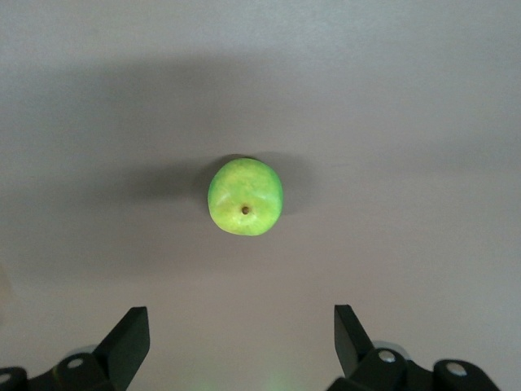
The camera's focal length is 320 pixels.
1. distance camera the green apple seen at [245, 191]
31.2 cm
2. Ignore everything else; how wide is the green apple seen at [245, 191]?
7.7 cm
